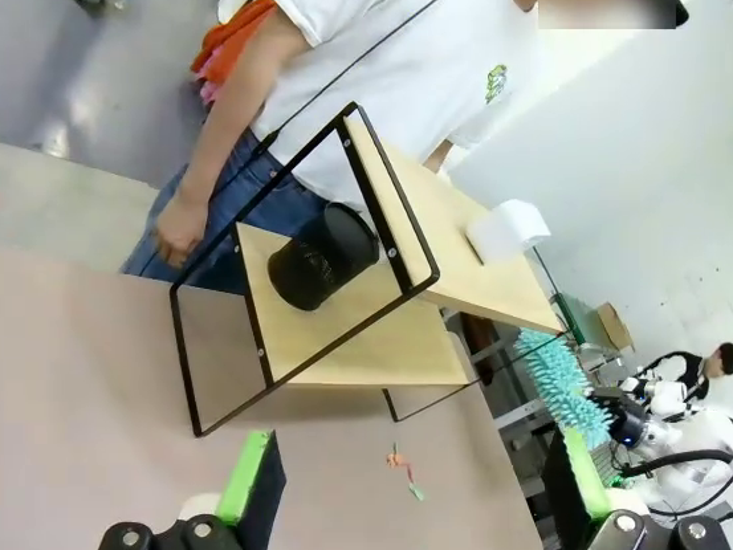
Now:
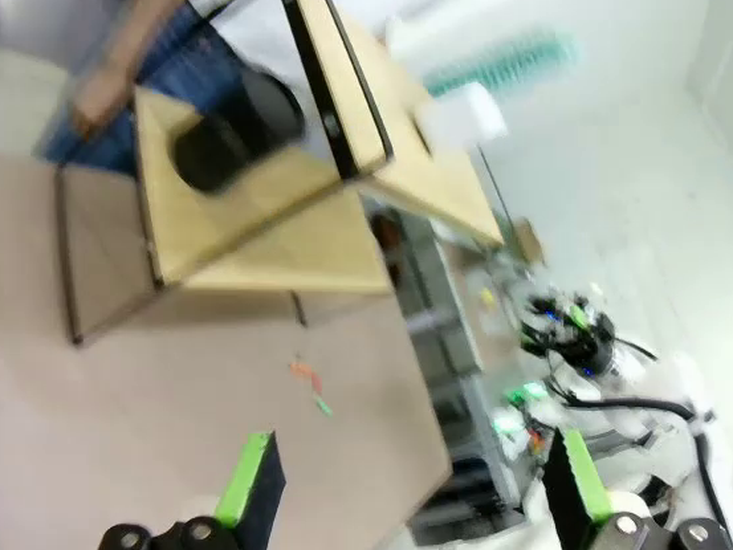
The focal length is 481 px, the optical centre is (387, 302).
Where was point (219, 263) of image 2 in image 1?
[316, 365]
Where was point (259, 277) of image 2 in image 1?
[350, 376]
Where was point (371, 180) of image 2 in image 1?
[427, 294]
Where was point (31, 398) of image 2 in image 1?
[158, 474]
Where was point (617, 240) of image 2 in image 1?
[701, 312]
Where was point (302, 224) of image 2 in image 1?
[386, 330]
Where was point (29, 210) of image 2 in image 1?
[152, 324]
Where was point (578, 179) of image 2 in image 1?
[656, 257]
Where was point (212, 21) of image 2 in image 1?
[294, 171]
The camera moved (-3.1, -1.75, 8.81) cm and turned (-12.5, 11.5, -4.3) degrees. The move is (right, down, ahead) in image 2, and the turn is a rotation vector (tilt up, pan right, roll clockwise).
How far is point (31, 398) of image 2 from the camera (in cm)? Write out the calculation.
Match in image 1: (158, 474)
Lens distortion: too large to triangulate
Depth ≈ 34.0 cm
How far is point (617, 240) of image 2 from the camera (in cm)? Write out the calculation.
Match in image 1: (701, 312)
Lens distortion: too large to triangulate
Depth ≈ 321.2 cm
